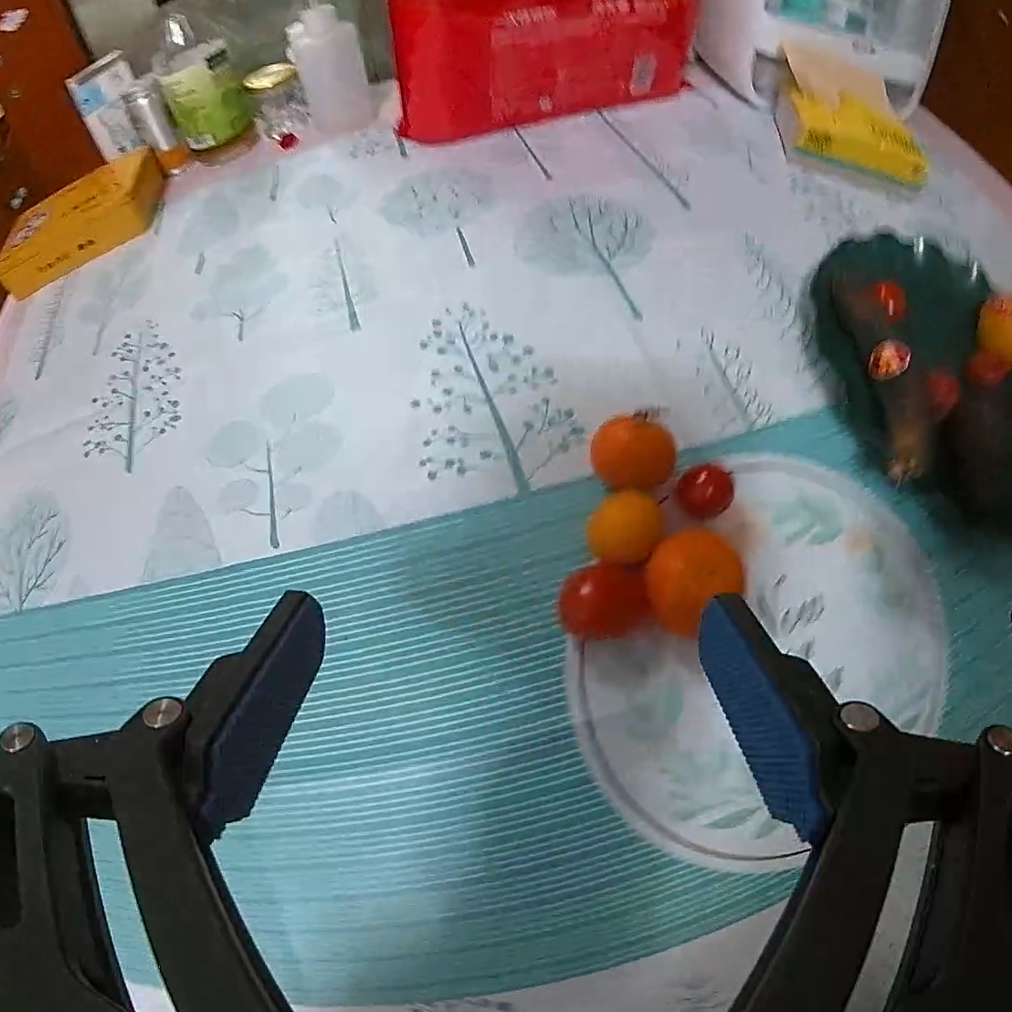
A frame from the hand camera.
Question: Check whether the width of the red tomato at (702, 490) is under 0.05 metres.
Answer: yep

Question: The orange at (692, 564) is how far from the camera? [m]
Answer: Judging by eye, the orange at (692, 564) is 0.211 metres from the camera.

